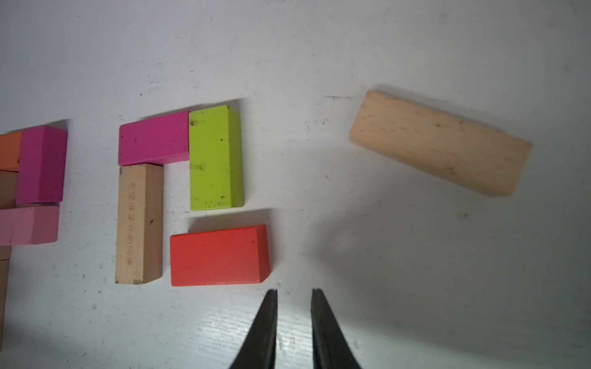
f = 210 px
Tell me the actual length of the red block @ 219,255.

around 6.3 cm

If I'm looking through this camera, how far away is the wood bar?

around 13.9 cm

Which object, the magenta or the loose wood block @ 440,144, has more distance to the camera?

the magenta

